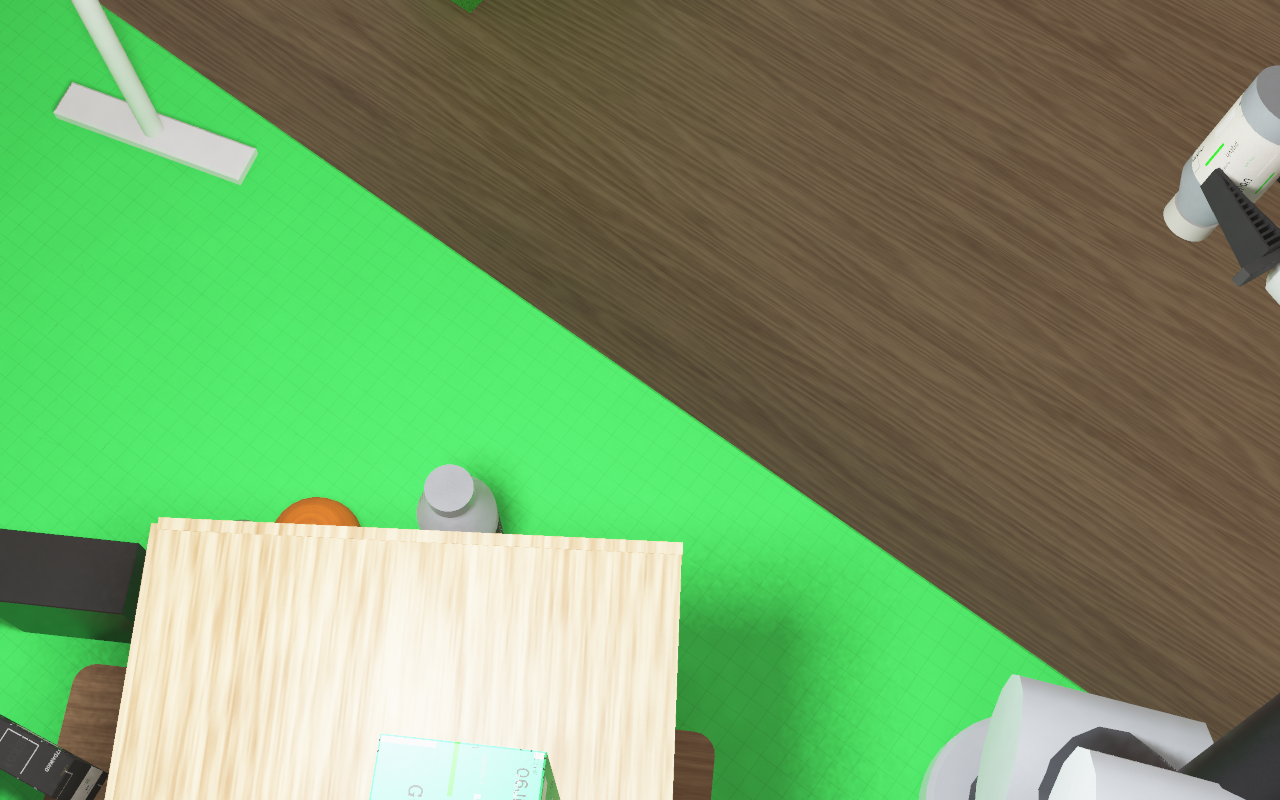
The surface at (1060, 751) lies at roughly 0.801 metres from the camera.
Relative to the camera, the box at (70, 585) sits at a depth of 0.962 metres.
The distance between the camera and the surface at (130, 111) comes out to 1.186 metres.
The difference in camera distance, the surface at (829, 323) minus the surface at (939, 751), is 0.945 metres.
